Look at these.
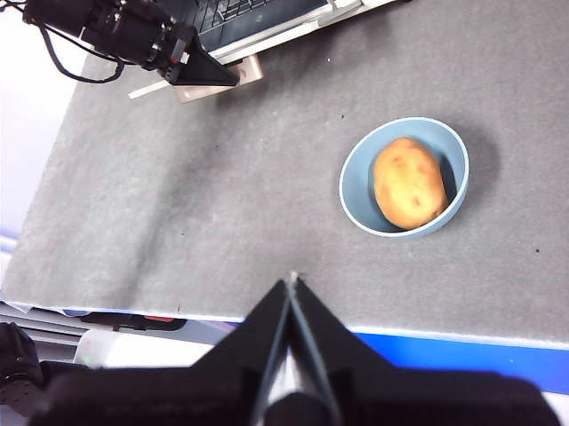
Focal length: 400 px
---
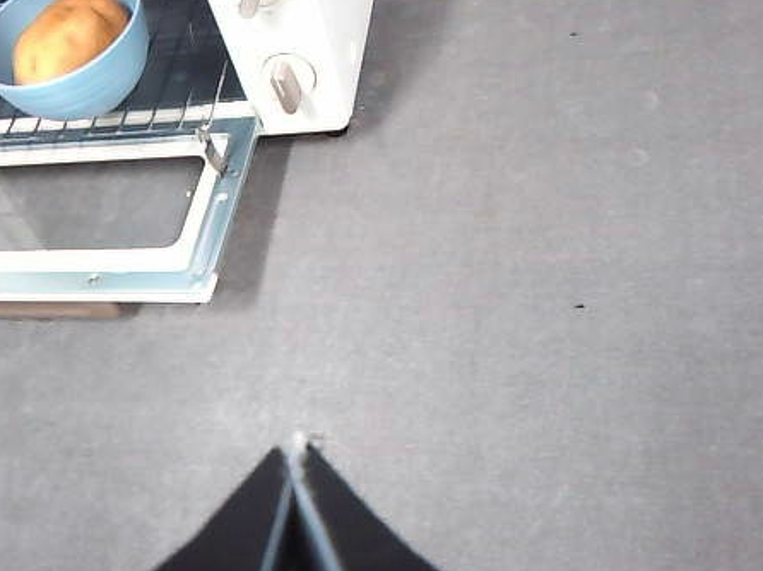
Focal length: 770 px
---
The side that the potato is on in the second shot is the left.
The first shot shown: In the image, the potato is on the right.
